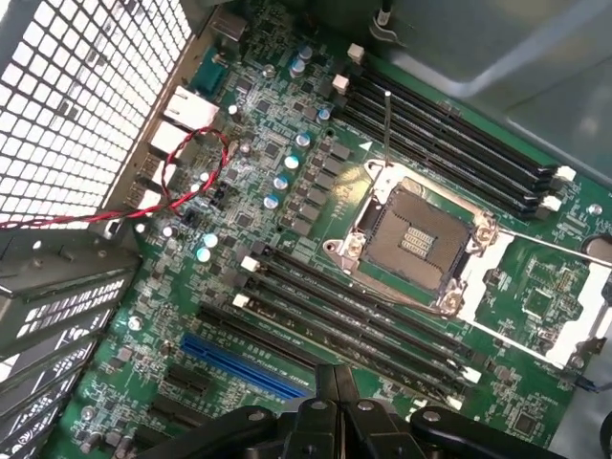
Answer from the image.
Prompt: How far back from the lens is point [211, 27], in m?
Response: Maybe 0.202 metres.

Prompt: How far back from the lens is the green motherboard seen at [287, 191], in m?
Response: Maybe 0.232 metres.

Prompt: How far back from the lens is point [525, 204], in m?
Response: Maybe 0.239 metres.

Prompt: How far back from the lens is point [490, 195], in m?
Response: Maybe 0.239 metres.

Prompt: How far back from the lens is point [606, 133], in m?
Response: Maybe 0.201 metres.

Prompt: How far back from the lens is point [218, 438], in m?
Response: Maybe 0.088 metres.

